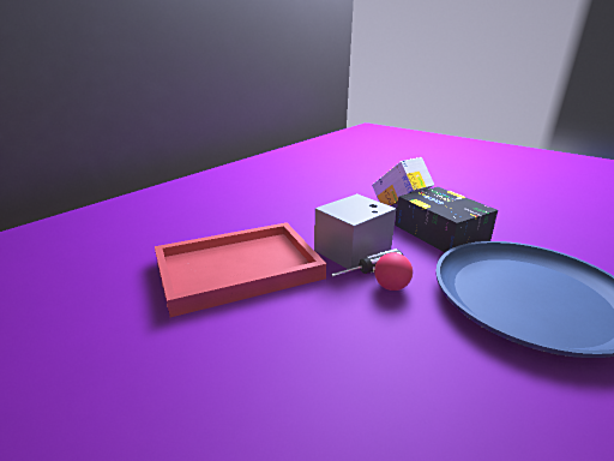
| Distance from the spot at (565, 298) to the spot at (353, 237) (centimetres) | 24.2 centimetres |
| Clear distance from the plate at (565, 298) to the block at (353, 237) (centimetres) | 7.0 centimetres |
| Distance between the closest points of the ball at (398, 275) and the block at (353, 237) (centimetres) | 3.4 centimetres |
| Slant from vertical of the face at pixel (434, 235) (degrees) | 0° |
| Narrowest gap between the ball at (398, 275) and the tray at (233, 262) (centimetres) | 5.6 centimetres |
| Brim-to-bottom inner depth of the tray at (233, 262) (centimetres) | 1.3 centimetres |
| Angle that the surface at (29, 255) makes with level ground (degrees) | 0° |
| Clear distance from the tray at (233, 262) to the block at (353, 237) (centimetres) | 1.7 centimetres |
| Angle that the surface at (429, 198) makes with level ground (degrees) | 0° |
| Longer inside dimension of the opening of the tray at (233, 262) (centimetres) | 16.2 centimetres |
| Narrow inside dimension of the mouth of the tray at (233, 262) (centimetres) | 10.6 centimetres |
